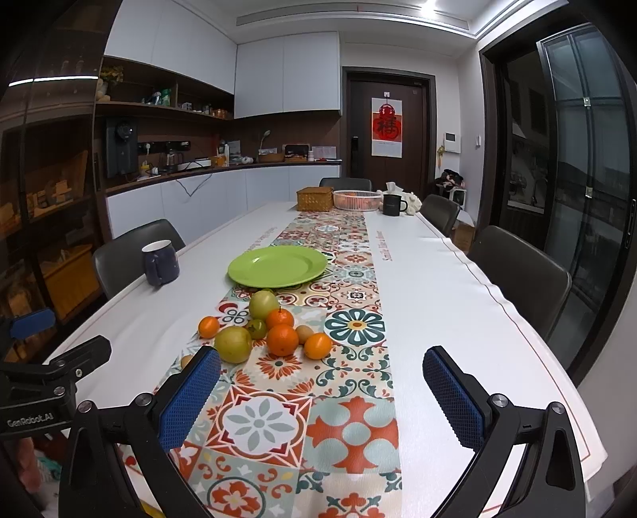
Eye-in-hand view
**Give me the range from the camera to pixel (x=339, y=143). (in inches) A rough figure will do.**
Estimated at 85 in.

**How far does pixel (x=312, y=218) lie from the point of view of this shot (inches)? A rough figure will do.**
Roughly 39 in.

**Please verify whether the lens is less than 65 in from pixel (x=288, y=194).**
nope

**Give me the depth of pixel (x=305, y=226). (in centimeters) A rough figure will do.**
Around 87 cm.

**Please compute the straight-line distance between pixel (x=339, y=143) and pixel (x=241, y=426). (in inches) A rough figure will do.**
Best guess: 96 in.

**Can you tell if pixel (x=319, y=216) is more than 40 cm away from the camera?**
yep

